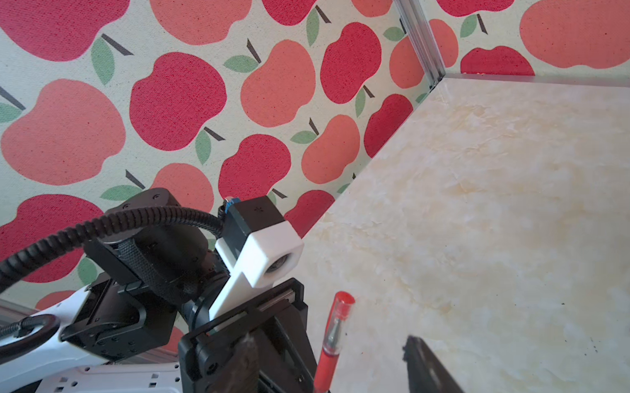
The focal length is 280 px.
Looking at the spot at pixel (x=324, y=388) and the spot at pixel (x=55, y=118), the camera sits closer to the spot at pixel (x=324, y=388).
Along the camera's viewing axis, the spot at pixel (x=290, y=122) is 66 cm out.
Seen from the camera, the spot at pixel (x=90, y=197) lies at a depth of 55 cm.
